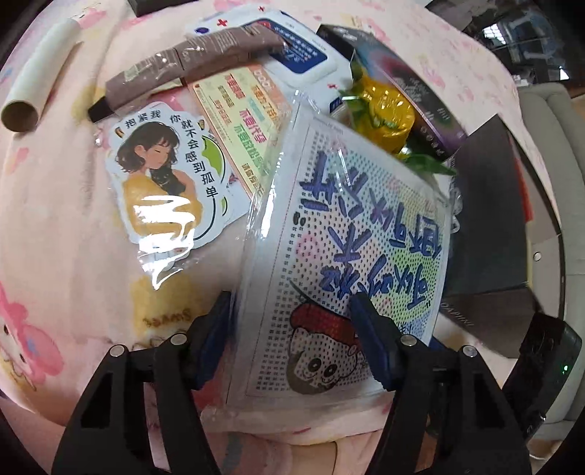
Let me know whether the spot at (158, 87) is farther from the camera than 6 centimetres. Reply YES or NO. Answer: YES
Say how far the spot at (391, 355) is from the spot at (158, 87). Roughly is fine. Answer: approx. 18 centimetres
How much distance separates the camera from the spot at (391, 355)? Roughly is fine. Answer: approx. 7 centimetres
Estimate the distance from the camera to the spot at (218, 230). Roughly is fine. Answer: approx. 11 centimetres
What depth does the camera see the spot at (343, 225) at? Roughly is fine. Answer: approx. 12 centimetres
